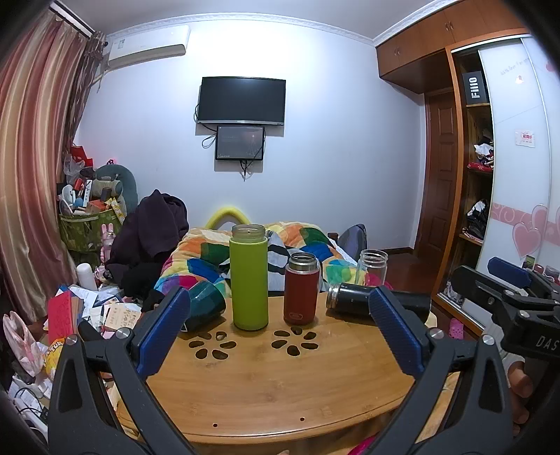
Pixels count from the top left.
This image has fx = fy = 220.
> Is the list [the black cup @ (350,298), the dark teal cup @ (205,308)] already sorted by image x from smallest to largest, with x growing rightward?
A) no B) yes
A
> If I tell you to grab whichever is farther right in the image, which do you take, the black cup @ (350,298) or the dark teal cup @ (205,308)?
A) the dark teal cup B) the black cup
B
